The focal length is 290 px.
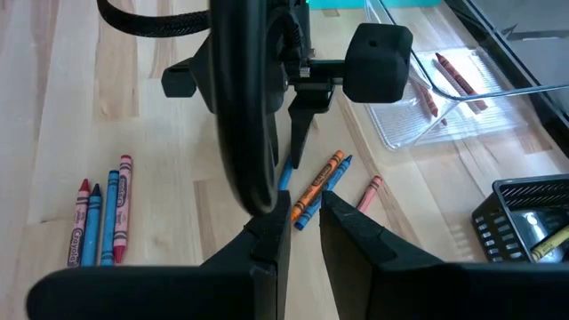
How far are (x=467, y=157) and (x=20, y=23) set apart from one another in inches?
20.40

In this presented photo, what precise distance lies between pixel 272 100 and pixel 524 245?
0.22 metres

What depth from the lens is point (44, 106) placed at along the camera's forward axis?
27.9 centimetres

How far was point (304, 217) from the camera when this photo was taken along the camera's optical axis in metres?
0.25

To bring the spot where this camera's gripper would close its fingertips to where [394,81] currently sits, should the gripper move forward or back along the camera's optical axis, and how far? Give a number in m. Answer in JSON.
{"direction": "forward", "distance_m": 0.073}

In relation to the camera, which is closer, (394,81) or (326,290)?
(394,81)

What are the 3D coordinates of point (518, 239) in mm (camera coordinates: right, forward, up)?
(178, 216, -60)

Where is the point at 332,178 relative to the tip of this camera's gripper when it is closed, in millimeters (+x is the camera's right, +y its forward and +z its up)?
(36, 160, 1)

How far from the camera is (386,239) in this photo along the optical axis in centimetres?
7.0

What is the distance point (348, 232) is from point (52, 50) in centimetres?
38.5

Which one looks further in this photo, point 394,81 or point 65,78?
point 65,78

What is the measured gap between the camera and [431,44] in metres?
0.39

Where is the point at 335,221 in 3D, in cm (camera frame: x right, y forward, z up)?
(1.5, 8.4, -1.8)

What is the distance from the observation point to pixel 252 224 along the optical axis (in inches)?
3.07

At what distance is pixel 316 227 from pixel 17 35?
0.38m

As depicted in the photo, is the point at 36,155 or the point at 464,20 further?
the point at 464,20

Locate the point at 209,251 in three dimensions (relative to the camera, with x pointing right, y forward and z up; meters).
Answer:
(-0.059, 0.234, -0.074)

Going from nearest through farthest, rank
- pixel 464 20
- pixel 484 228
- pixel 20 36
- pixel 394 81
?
pixel 394 81
pixel 484 228
pixel 20 36
pixel 464 20

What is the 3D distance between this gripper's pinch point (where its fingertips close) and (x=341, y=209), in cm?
2.2

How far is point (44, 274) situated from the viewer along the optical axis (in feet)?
0.70

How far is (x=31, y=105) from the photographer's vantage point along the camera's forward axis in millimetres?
278

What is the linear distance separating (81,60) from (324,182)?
29.1 cm

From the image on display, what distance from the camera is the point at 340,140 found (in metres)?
0.30

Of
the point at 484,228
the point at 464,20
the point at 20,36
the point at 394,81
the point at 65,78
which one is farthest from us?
the point at 464,20

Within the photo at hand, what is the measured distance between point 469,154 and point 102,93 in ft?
1.28

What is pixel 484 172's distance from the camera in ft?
0.99

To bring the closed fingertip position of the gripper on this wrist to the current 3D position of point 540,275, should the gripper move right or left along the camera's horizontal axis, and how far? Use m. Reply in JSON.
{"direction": "right", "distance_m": 0.022}
